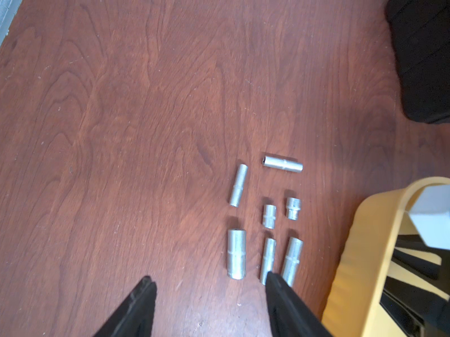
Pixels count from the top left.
- The short socket near (292,202) on the left side of the tool? Yes or no?
- No.
- How much farther forward along the gripper's pointing direction is the short socket near (292,202) than the fingertips? Tell me briefly.
- Estimated 11.6 cm.
- How far do the arm's fingertips sit from the grey metal socket near (242,170)? Tell me briefly.
- approx 14.2 cm
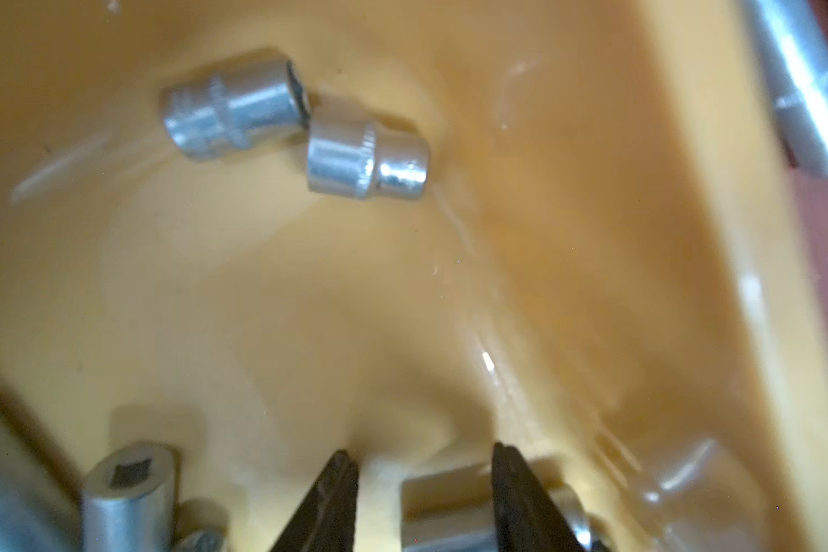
- The silver socket near (816,115) on the left side of the tool? Yes or no?
- No.
- How much farther forward along the gripper's pointing direction is the silver socket near (816,115) than the fingertips? Tell me briefly.
- Estimated 2.5 cm.
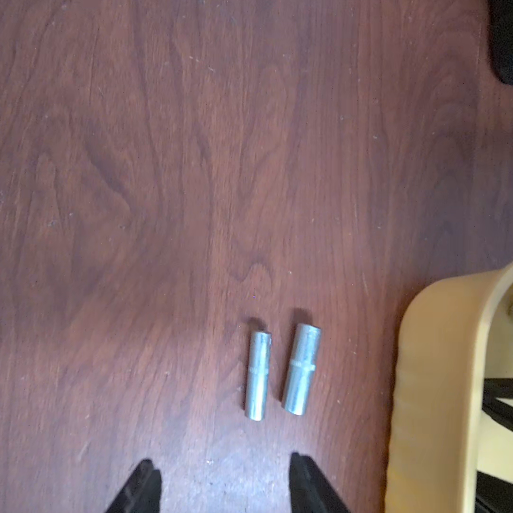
- The silver socket near (306,342) on the left side of the tool? Yes or no?
- No.
- How much farther forward along the gripper's pointing direction is the silver socket near (306,342) than the fingertips? Tell me briefly.
- Estimated 8.7 cm.
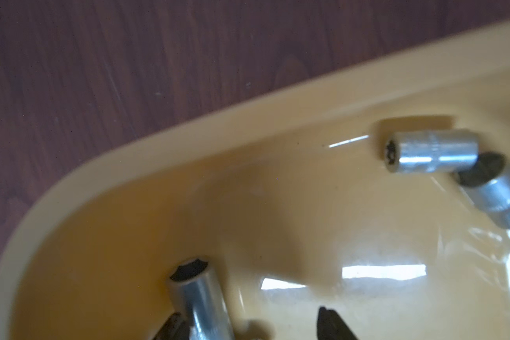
- The silver socket near (422,150) on the left side of the tool? Yes or no?
- No.
- How much farther forward along the gripper's pointing direction is the silver socket near (422,150) than the fingertips? Tell me briefly.
- Estimated 2.3 cm.
